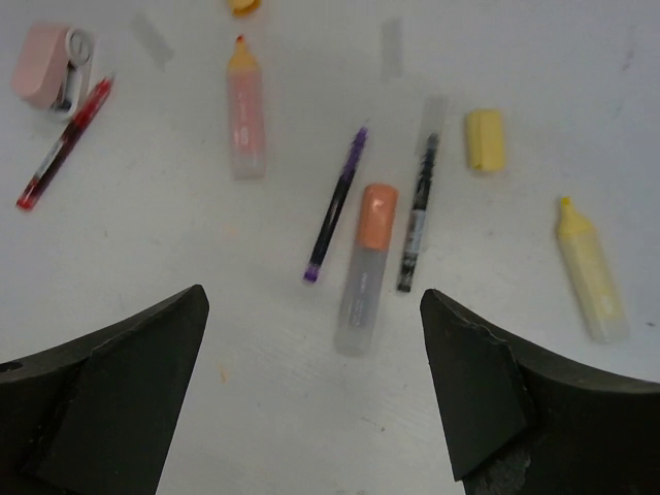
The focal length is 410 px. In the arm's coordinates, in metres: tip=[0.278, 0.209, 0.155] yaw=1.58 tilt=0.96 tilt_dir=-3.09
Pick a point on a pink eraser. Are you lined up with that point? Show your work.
Pink eraser: at (46, 63)
Where the gripper would land if lowered straight down: (333, 290)
Gap right in the picture ≈ -0.192 m
Gap up in the picture ≈ 0.151 m
Picture right, in the arm's axes = (cos(yaw), sin(yaw)) = (cos(1.58), sin(1.58)) = (-0.009, 1.000)
Picture up, in the arm's axes = (-sin(yaw), cos(yaw)) = (-1.000, -0.009)
Move = gap right × picture right + gap up × picture up = -0.192 × (-0.009, 1.000) + 0.151 × (-1.000, -0.009) = (-0.149, -0.193) m
Goal = tip + move = (0.278, 0.209) + (-0.149, -0.193) = (0.129, 0.016) m
Length of the move = √((-0.149)² + (-0.193)²) = 0.244 m
Lined up (within 0.02 m)? 0.244 ≥ 0.02, so no
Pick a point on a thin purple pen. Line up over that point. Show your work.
Thin purple pen: at (335, 205)
Where the gripper would land if lowered straight down: (333, 290)
Gap right in the picture ≈ 0.002 m
Gap up in the picture ≈ 0.059 m
Picture right, in the arm's axes = (cos(yaw), sin(yaw)) = (cos(1.58), sin(1.58)) = (-0.009, 1.000)
Picture up, in the arm's axes = (-sin(yaw), cos(yaw)) = (-1.000, -0.009)
Move = gap right × picture right + gap up × picture up = 0.002 × (-0.009, 1.000) + 0.059 × (-1.000, -0.009) = (-0.059, 0.001) m
Goal = tip + move = (0.278, 0.209) + (-0.059, 0.001) = (0.219, 0.210) m
Length of the move = √((-0.059)² + 0.001²) = 0.059 m
Lined up before the move (within 0.02 m)? 0.059 ≥ 0.02, so no
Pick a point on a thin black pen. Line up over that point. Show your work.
Thin black pen: at (418, 210)
Where the gripper would land if lowered straight down: (333, 290)
Gap right in the picture ≈ 0.059 m
Gap up in the picture ≈ 0.055 m
Picture right, in the arm's axes = (cos(yaw), sin(yaw)) = (cos(1.58), sin(1.58)) = (-0.009, 1.000)
Picture up, in the arm's axes = (-sin(yaw), cos(yaw)) = (-1.000, -0.009)
Move = gap right × picture right + gap up × picture up = 0.059 × (-0.009, 1.000) + 0.055 × (-1.000, -0.009) = (-0.056, 0.059) m
Goal = tip + move = (0.278, 0.209) + (-0.056, 0.059) = (0.222, 0.268) m
Length of the move = √((-0.056)² + 0.059²) = 0.081 m
Lined up before the move (within 0.02 m)? 0.081 ≥ 0.02, so no
